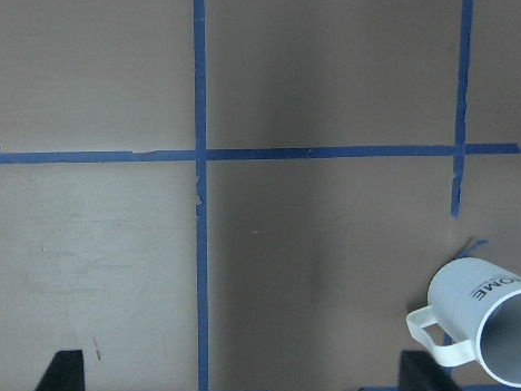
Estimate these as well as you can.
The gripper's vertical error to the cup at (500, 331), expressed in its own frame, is 115 millimetres down.
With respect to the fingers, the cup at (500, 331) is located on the right.
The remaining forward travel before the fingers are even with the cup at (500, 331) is 299 millimetres.
